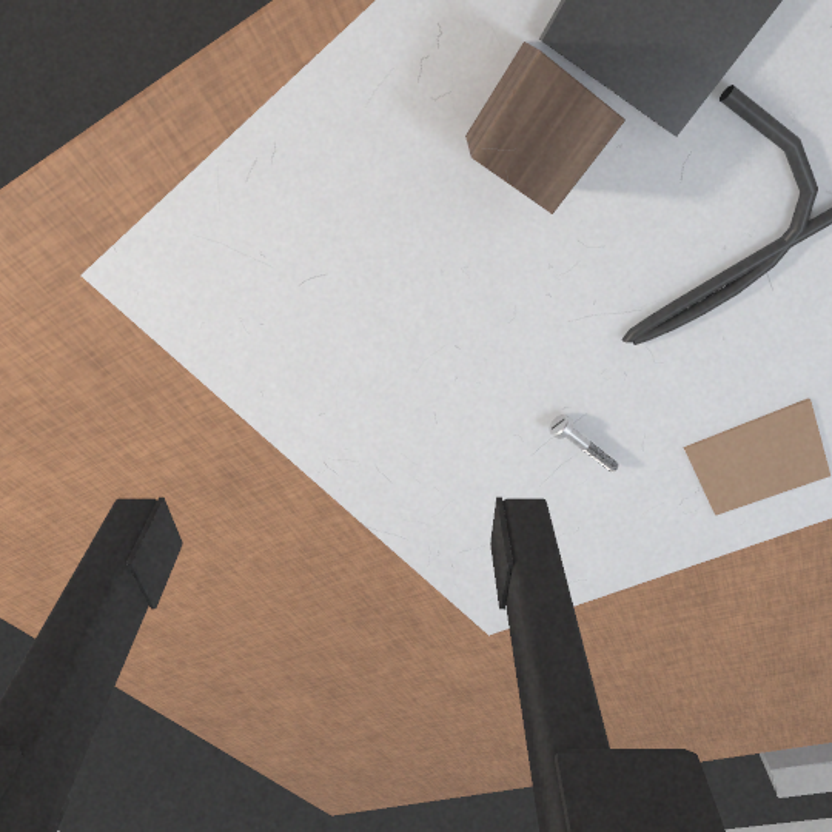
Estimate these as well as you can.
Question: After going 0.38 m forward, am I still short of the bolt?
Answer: no

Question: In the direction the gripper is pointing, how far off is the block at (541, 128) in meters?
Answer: ~0.148 m

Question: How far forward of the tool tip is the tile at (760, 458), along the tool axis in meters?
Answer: ~0.184 m

